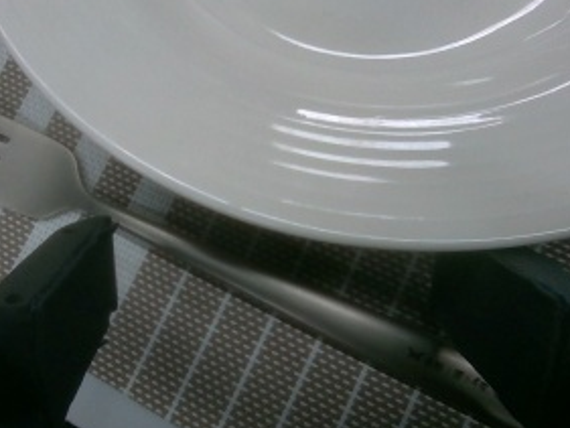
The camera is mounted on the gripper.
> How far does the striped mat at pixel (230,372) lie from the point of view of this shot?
11.2 cm
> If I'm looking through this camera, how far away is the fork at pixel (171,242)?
11.5 cm
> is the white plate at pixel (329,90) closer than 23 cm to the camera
Yes
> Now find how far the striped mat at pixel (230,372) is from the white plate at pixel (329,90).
7.4 cm
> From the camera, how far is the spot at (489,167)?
9.2 cm
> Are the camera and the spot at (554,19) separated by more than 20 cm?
No
